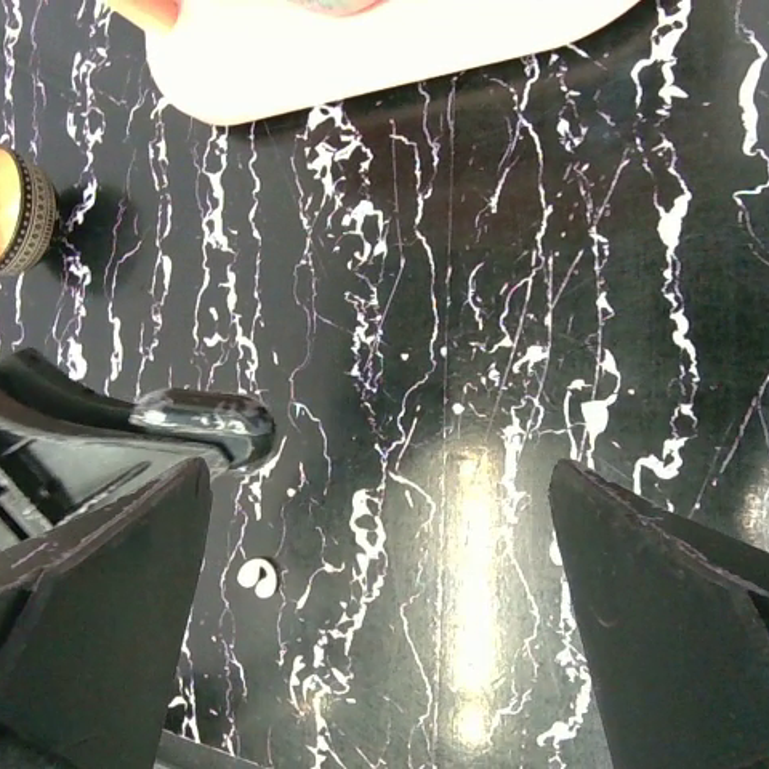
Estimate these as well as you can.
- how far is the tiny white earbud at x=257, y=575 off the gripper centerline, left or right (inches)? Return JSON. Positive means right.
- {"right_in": -3.4}
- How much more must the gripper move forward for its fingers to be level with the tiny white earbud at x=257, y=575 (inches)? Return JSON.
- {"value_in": 4.1}
